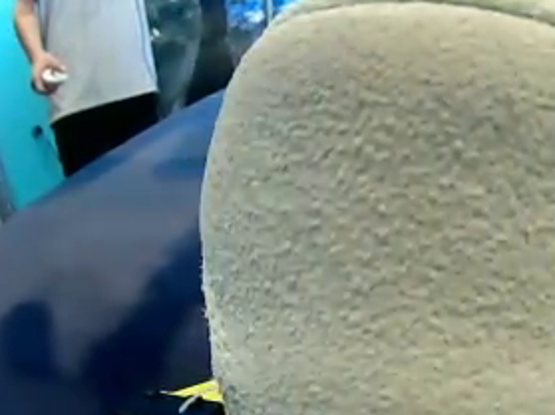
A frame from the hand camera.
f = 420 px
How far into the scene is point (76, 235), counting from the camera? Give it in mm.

316 mm

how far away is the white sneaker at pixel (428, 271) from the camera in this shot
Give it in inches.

1.9 in

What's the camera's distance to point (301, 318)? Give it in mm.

54 mm

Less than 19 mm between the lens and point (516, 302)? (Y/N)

N

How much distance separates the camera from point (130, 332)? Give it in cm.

19.4 cm

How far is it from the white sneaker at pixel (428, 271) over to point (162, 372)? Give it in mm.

150 mm

